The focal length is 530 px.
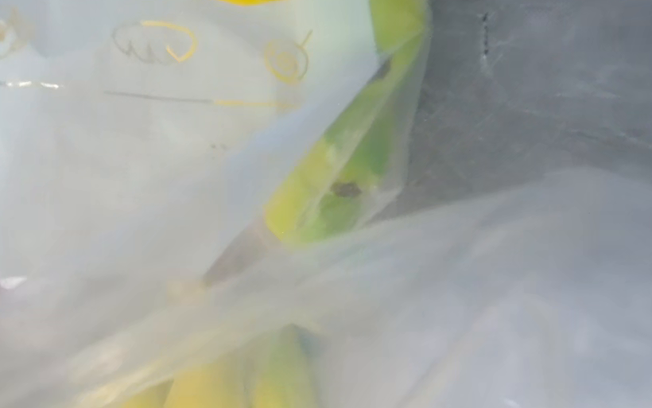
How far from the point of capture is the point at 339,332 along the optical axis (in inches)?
8.99

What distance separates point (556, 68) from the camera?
0.182 meters

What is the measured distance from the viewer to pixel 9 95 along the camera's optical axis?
119 mm

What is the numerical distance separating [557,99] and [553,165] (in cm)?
1.9

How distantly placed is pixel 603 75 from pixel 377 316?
10.8cm

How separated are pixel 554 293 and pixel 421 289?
0.043 m

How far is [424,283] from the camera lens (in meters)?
0.210

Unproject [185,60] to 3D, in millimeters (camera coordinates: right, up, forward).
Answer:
(-37, 34, 132)

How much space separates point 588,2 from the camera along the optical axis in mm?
176

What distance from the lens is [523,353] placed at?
19.7 centimetres

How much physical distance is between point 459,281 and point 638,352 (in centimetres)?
5.3

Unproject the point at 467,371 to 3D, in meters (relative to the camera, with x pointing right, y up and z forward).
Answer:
(0.048, -0.055, 0.207)

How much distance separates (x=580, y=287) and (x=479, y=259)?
3.0 centimetres

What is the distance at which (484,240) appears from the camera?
0.650ft

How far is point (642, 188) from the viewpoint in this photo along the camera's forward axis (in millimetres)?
177

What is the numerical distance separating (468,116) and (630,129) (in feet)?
0.148

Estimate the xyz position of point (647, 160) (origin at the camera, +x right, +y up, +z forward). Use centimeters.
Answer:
(9.0, 1.2, 17.5)

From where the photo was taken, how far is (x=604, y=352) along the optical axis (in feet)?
0.610
